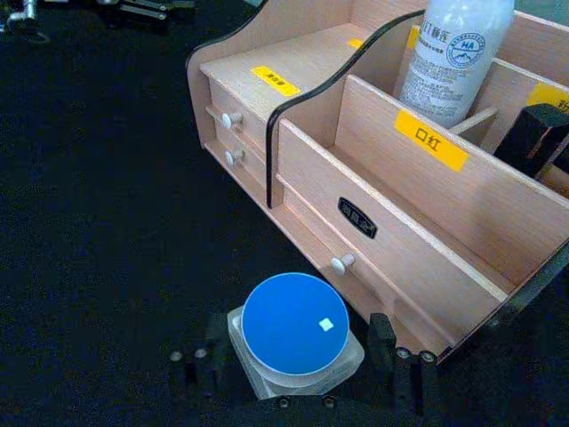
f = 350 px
> How far away from the viewer does the point at (215, 186) sit?
12.3 inches
> How far into the scene is the point at (290, 96), counting from the camera?
10.2 inches
> How far is the point at (68, 300) from me, looking through this camera?
9.4 inches
